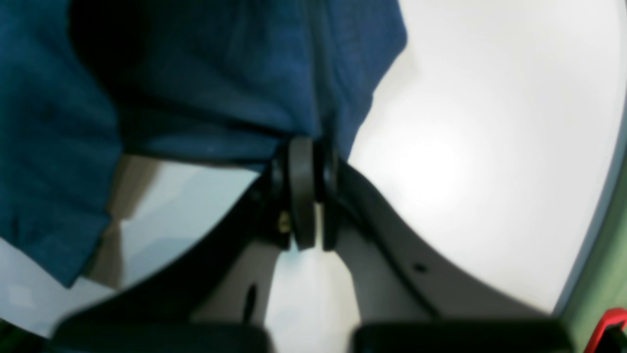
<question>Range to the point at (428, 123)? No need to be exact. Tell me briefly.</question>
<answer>Roughly 11cm from the viewpoint.</answer>
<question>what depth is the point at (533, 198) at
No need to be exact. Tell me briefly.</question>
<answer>It's roughly 13cm from the lens.</answer>
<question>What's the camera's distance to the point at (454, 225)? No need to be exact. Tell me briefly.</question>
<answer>Roughly 13cm from the viewpoint.</answer>
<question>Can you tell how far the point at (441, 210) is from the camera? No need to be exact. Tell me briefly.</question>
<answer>I'd estimate 13cm.</answer>
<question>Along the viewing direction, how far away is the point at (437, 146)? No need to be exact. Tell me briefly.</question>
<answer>Approximately 12cm.</answer>
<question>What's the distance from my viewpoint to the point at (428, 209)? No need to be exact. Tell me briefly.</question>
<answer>Looks like 13cm.</answer>
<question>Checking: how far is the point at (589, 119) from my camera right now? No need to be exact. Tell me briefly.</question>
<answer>It's 12cm away.</answer>
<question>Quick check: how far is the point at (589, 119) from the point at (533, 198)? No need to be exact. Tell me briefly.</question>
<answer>About 4cm.</answer>
